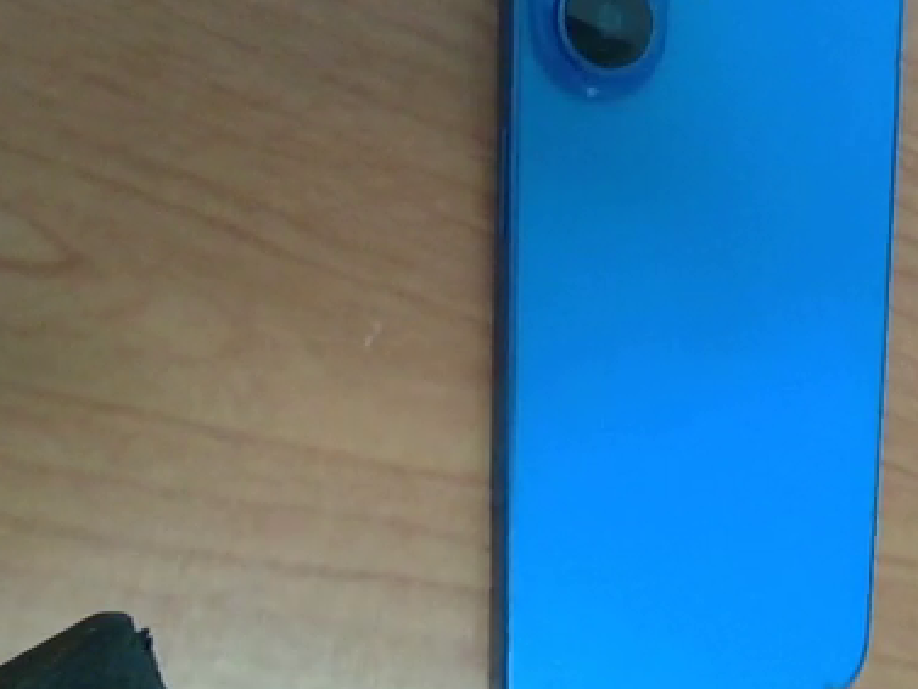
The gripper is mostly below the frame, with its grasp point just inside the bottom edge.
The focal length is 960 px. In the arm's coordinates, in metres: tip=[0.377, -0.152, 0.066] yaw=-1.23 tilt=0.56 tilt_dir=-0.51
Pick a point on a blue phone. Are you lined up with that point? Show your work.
Blue phone: at (695, 273)
Going straight down, the gripper lands at: (426, 527)
Error right in the picture ≈ 0.042 m
Error up in the picture ≈ 0.038 m
Picture right, in the arm's axes = (cos(yaw), sin(yaw)) = (cos(-1.23), sin(-1.23)) = (0.334, -0.942)
Picture up, in the arm's axes = (-sin(yaw), cos(yaw)) = (0.942, 0.334)
Move = error right × picture right + error up × picture up = 0.042 × (0.334, -0.942) + 0.038 × (0.942, 0.334) = (0.050, -0.027) m
Target = tip + move = (0.377, -0.152) + (0.050, -0.027) = (0.427, -0.179) m
Length of the move = √(0.050² + (-0.027)²) = 0.057 m
Lined up (within 0.02 m)? 0.057 ≥ 0.02, so no
